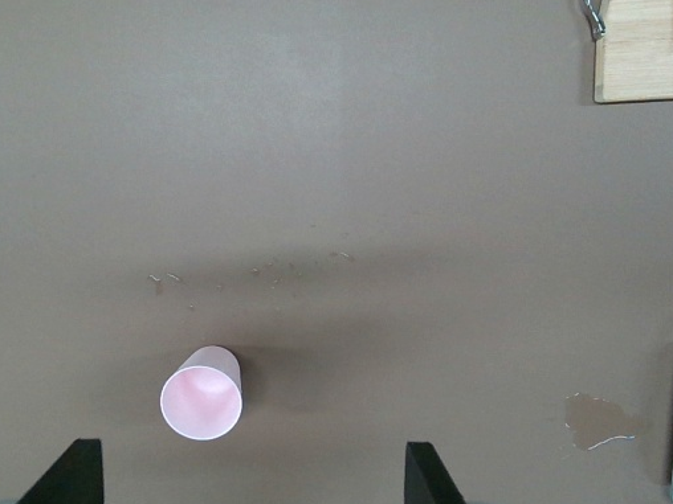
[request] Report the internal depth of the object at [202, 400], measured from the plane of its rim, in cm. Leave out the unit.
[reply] 7.3
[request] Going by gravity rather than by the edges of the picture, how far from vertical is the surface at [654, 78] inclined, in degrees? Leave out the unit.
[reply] 88
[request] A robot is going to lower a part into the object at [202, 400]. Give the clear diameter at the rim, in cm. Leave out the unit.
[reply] 6.8
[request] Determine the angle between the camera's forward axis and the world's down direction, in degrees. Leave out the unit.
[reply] 11
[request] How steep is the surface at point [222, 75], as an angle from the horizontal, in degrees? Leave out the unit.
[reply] 0
